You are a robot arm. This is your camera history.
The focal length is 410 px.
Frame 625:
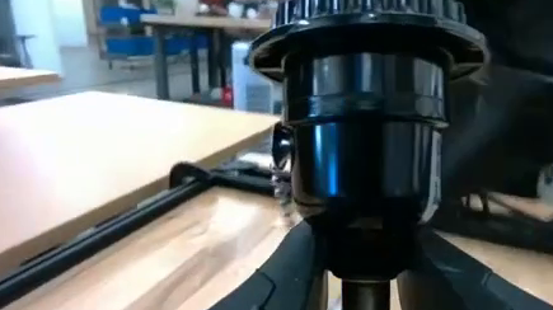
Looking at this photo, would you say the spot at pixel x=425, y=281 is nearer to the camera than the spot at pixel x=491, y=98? Yes
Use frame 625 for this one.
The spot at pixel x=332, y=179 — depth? About 8.9 cm
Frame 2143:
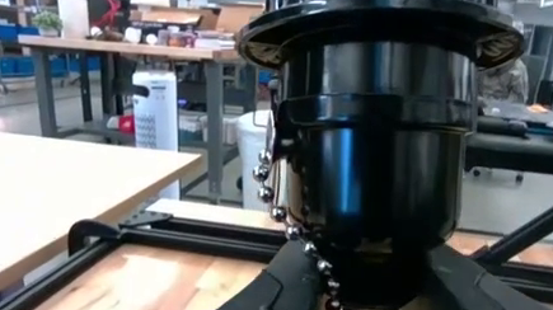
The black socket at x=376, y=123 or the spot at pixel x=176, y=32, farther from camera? The spot at pixel x=176, y=32
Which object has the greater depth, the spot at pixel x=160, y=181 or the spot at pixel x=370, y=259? The spot at pixel x=160, y=181
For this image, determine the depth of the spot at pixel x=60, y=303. About 50.7 cm
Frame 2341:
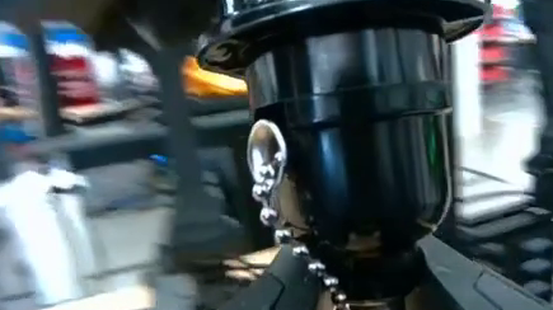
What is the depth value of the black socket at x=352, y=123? About 7.4 cm
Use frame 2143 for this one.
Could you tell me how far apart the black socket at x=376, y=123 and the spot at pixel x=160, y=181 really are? About 89.7 cm
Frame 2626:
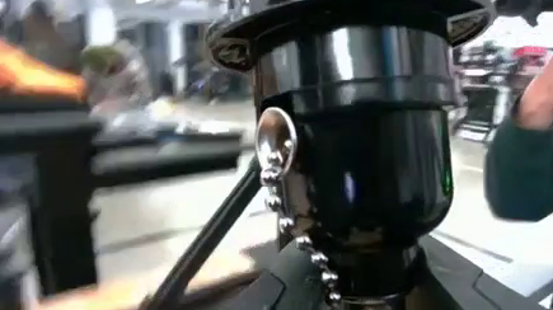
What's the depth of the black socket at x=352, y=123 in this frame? About 7.4 cm
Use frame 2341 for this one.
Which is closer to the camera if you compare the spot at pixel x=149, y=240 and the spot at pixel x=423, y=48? The spot at pixel x=423, y=48
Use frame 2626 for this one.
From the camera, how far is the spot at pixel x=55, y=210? About 73.2 cm
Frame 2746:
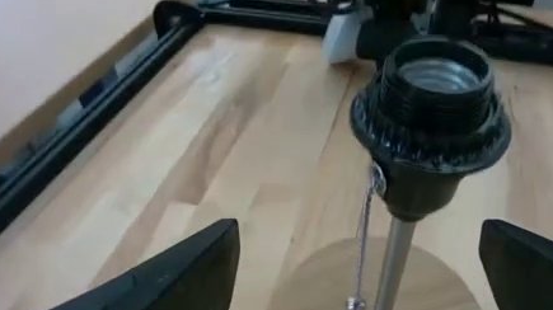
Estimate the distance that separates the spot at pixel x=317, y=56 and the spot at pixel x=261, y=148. About 19.3 cm
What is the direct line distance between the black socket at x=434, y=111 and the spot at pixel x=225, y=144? About 34.4 cm
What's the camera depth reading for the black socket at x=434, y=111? About 11.3 cm
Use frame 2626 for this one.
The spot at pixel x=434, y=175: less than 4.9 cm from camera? No
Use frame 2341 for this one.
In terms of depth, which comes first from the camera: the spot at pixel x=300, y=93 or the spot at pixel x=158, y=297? The spot at pixel x=300, y=93
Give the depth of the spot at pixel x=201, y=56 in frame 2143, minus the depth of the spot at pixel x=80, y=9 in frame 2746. 160.4 cm
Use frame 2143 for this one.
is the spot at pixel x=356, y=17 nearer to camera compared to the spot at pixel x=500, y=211 Yes
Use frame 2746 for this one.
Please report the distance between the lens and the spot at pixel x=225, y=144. About 44.4 cm
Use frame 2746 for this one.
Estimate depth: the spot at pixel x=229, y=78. About 53.6 cm
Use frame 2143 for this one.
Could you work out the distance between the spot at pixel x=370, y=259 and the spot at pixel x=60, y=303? About 53.2 cm
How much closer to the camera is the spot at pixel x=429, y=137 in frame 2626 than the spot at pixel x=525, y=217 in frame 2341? 58.5 cm
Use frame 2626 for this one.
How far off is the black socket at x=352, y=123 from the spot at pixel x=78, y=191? About 76.3 cm
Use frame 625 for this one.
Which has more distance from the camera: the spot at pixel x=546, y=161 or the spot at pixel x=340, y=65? The spot at pixel x=546, y=161
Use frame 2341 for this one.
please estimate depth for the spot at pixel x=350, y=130 About 7.5 cm
